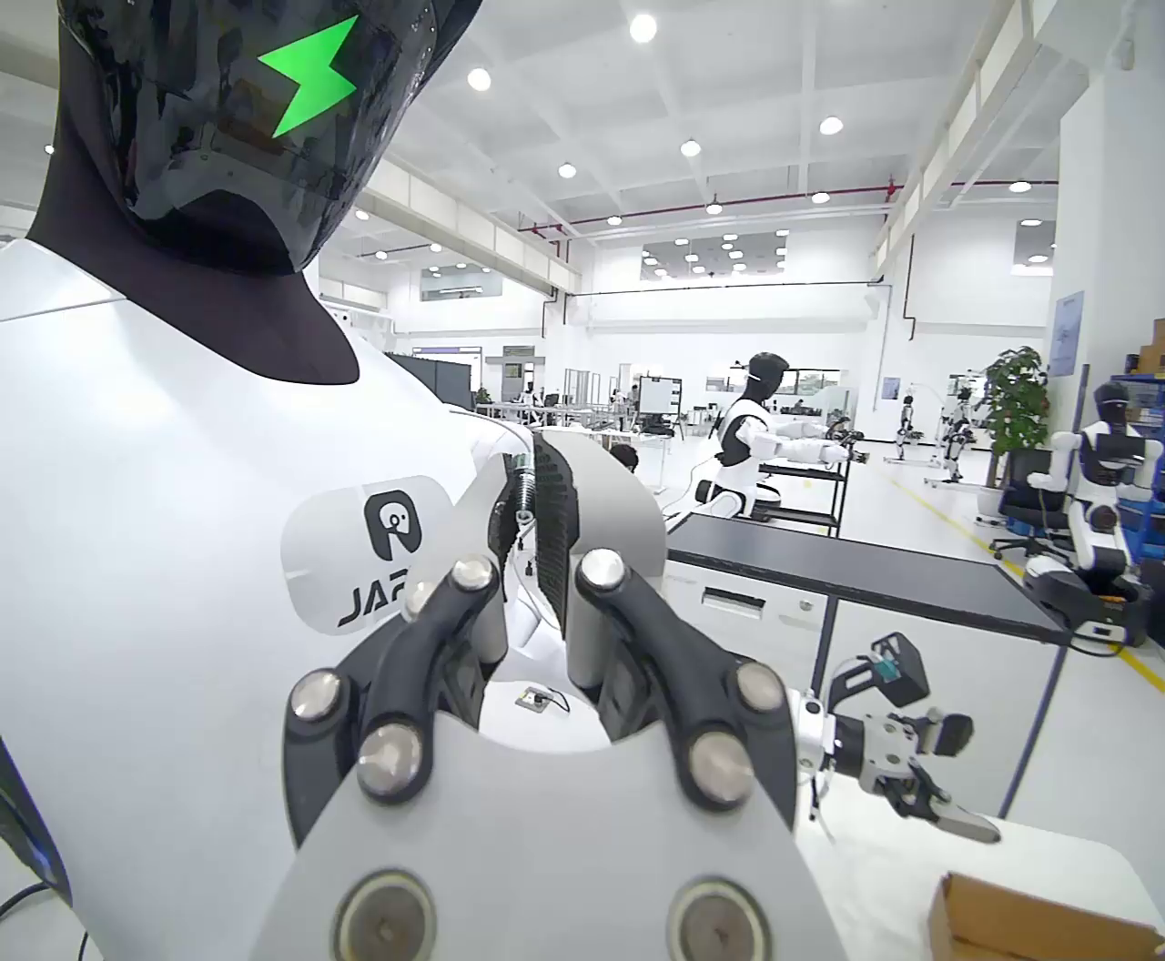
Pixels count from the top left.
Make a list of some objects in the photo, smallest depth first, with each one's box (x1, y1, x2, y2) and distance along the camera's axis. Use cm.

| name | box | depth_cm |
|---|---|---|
| white humanoid robot | [0, 0, 841, 961] | 15.5 |
| white humanoid robot | [697, 352, 851, 521] | 203.7 |
| green potted plant | [983, 347, 1048, 488] | 365.5 |
| white humanoid robot | [925, 387, 975, 487] | 523.9 |
| white humanoid robot | [895, 395, 922, 461] | 592.7 |
| whiteboard | [639, 376, 683, 415] | 665.5 |

